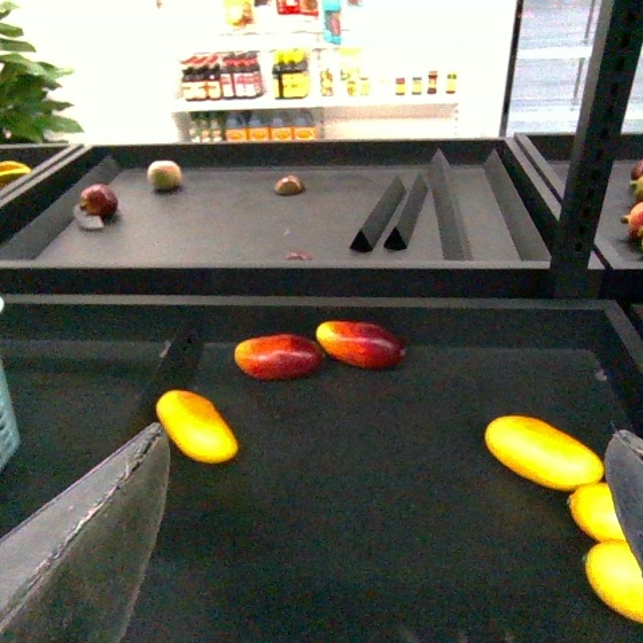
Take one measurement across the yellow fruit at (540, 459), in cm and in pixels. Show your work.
Actual span ≈ 6.4 cm
Opposite edges: (530, 479), (557, 428)
Span in the image = sqrt((557 - 530)^2 + (479 - 428)^2) = 58 px
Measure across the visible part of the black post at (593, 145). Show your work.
Actual span ≈ 5.1 cm
Opposite edges: (574, 141), (615, 151)
Span in the image = sqrt((615 - 574)^2 + (151 - 141)^2) = 42 px
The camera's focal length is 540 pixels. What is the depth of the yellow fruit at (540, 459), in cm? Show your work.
Distance = focal length * actual span / span in the image = 540 * 6.4 / 58 = 59.6 cm
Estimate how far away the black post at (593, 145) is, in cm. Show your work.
Distance = focal length * actual span / span in the image = 540 * 5.1 / 42 = 65.6 cm
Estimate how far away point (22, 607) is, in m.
0.06
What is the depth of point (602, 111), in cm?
65.1
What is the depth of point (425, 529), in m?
0.55
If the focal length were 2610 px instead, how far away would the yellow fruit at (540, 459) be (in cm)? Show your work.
Distance = focal length * actual span / span in the image = 2610 * 6.4 / 58 = 288.0 cm
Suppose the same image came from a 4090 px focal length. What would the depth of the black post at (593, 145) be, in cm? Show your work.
Distance = focal length * actual span / span in the image = 4090 * 5.1 / 42 = 496.6 cm
